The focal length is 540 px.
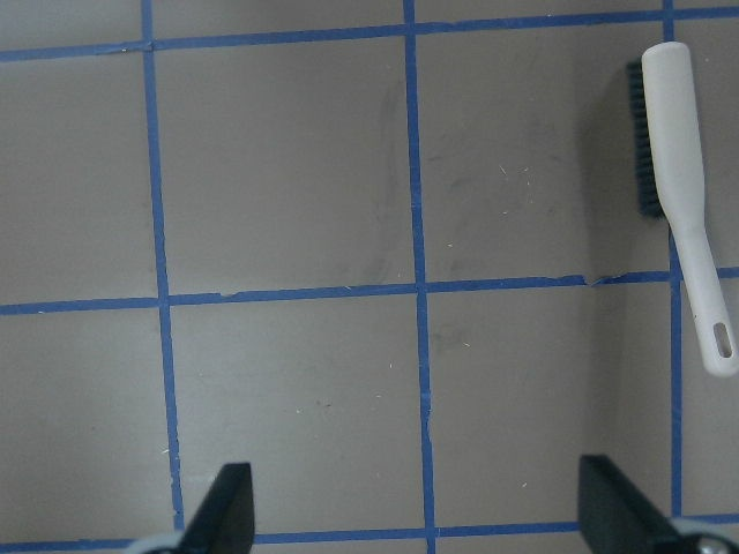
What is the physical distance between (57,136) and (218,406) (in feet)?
0.972

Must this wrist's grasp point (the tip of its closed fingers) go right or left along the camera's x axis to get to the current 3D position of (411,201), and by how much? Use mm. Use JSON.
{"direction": "right", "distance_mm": 26}

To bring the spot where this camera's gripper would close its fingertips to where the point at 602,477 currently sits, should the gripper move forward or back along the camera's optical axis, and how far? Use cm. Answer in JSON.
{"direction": "back", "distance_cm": 3.0}

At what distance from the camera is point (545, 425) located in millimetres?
509

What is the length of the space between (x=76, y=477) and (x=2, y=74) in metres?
0.390

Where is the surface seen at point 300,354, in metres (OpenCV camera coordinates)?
(-0.067, 0.072, 0.510)

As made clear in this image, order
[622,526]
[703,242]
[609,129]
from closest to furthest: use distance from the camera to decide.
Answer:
1. [622,526]
2. [703,242]
3. [609,129]

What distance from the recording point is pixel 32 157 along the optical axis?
502 millimetres

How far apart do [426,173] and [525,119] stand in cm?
10.3

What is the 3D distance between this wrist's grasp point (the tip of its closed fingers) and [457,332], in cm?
35.2

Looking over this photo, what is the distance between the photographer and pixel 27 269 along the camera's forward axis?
50.9 cm

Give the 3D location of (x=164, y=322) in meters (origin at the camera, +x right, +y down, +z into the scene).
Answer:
(-0.196, 0.042, 0.510)

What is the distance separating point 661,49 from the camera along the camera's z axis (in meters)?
0.442

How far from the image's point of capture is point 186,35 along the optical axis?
492 mm

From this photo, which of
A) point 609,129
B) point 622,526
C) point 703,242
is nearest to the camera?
point 622,526

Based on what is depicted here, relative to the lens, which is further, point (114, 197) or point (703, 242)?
point (114, 197)

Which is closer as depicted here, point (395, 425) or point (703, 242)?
point (703, 242)

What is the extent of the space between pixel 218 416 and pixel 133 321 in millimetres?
122

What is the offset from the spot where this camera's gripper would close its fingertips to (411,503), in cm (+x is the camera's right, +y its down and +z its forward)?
(2.7, 15.9, 35.6)

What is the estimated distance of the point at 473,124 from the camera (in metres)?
0.493

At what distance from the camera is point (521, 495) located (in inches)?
20.24

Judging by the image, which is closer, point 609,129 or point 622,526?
point 622,526

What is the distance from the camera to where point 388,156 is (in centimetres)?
49.6

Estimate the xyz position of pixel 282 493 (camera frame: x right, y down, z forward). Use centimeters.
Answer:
(-8.6, 20.8, 51.8)

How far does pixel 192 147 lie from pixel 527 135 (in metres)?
0.310

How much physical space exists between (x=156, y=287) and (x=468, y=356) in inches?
11.89

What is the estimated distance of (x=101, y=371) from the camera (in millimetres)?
514
